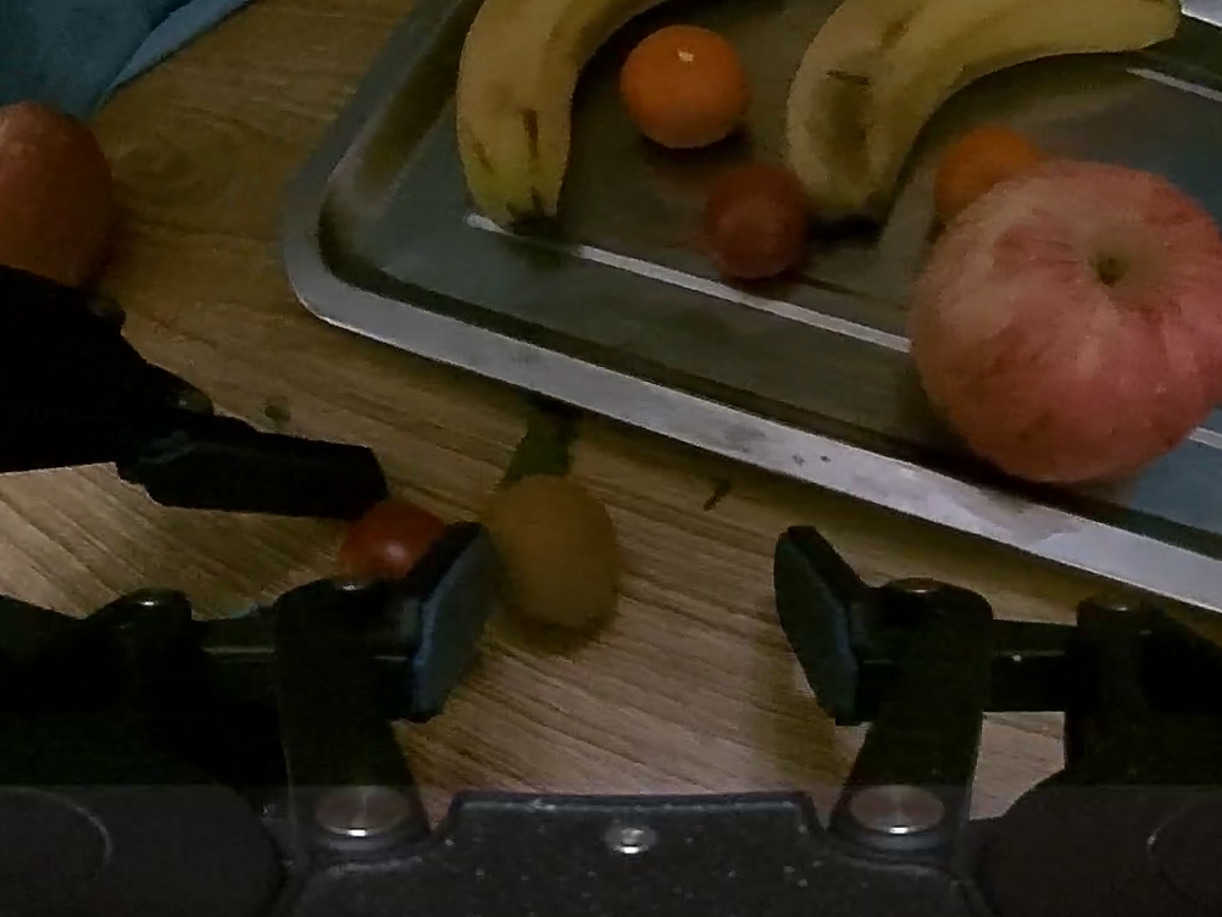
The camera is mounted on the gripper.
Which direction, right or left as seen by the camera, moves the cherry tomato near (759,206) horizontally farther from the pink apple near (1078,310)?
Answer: Left.
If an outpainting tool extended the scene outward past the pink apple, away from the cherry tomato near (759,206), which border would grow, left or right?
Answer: Right.
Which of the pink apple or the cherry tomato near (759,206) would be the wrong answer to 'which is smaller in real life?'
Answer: The pink apple.
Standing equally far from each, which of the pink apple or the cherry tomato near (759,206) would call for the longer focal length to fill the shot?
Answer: The cherry tomato.
